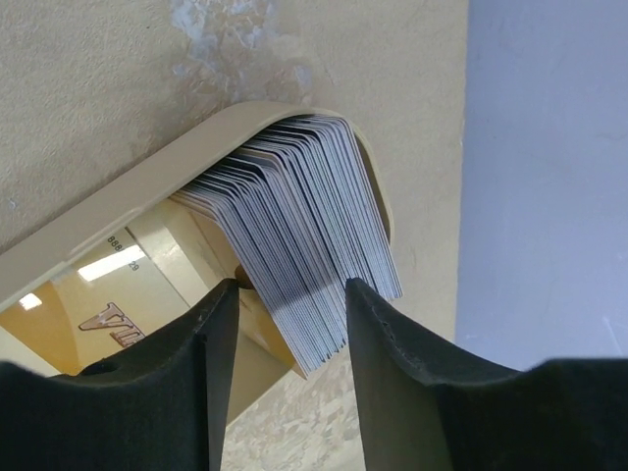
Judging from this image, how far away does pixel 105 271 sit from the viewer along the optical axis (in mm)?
164

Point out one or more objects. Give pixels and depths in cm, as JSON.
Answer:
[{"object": "tray", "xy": [118, 201], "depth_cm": 13.2}, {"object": "gold card", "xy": [118, 304], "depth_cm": 17.1}]

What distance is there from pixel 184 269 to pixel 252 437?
128mm

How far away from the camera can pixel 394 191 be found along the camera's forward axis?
25.0cm

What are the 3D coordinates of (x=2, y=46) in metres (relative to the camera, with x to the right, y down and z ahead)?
(-0.095, -0.057, 0.125)

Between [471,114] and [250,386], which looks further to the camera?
[471,114]

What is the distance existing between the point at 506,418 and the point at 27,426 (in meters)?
0.04

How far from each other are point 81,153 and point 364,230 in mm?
104

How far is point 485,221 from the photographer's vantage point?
1.069 ft

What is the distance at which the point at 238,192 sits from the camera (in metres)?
0.12

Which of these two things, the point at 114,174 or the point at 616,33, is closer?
the point at 114,174

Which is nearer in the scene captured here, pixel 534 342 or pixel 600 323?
pixel 600 323

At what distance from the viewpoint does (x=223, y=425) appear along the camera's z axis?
10.2 centimetres

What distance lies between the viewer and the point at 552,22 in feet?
0.78

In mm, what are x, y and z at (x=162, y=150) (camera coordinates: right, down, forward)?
(-57, -32, 157)

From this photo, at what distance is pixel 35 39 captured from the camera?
12.9 cm

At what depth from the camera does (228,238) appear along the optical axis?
126 millimetres
